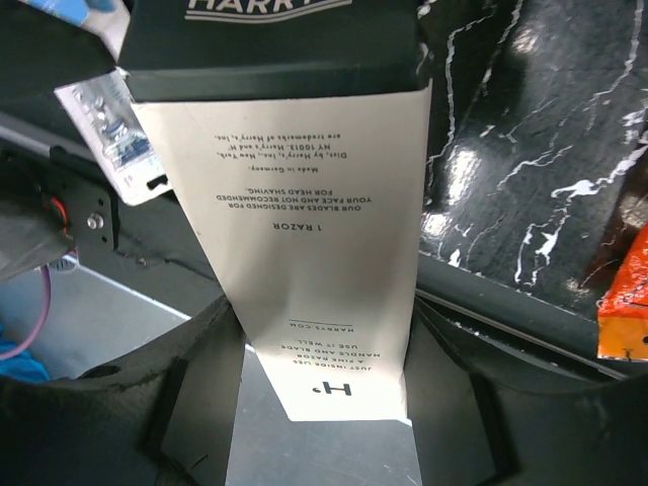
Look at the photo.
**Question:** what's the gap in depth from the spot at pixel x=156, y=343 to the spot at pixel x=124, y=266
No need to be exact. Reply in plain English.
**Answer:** By about 29 centimetres.

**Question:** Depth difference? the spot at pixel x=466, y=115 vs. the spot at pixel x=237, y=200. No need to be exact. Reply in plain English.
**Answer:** Just about 14 centimetres.

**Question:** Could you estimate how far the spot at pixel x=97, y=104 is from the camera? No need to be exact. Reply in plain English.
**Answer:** 30 centimetres or so.

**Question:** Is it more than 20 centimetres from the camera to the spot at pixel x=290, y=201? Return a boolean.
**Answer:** False

